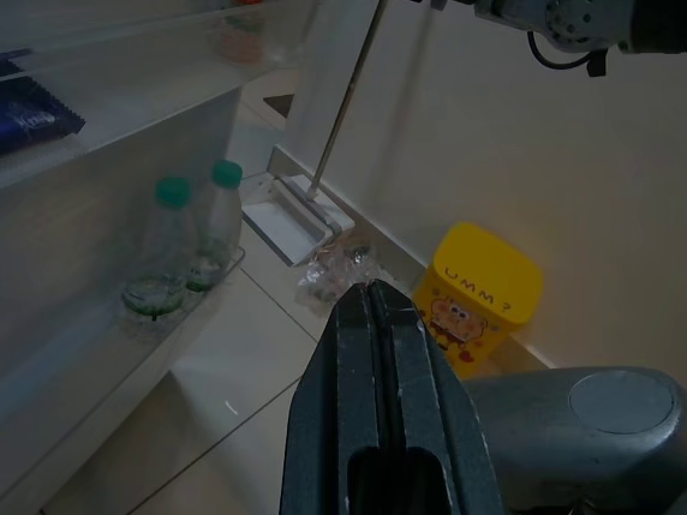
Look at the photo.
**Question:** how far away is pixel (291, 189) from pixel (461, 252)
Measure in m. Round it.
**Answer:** 0.37

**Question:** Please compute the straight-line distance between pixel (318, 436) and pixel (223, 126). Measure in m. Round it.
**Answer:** 0.40

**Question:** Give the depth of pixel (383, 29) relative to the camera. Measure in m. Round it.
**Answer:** 0.90

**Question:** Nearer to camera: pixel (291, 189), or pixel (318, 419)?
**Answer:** pixel (318, 419)

